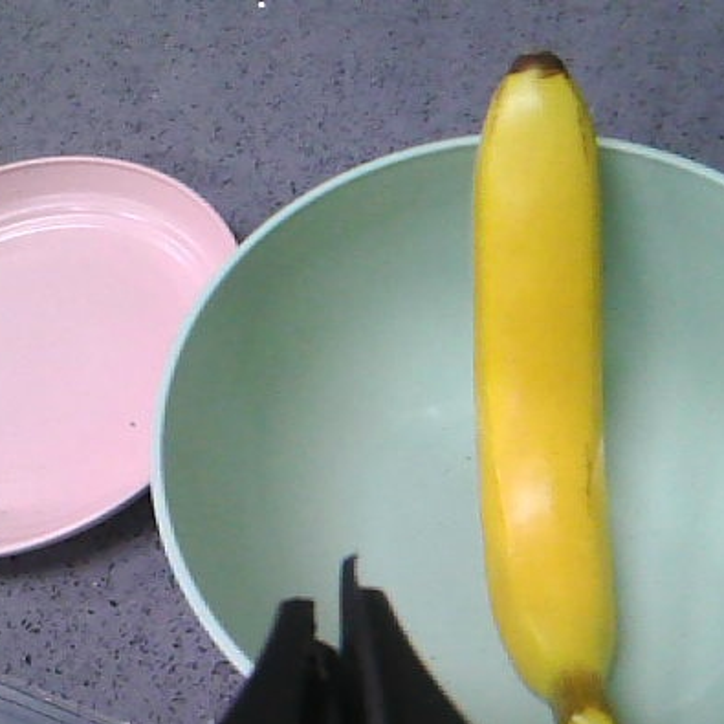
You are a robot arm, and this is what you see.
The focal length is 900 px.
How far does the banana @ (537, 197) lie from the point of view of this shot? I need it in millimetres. 259 mm
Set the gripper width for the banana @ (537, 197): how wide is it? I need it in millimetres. 38 mm
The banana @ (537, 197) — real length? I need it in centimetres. 18.3 cm
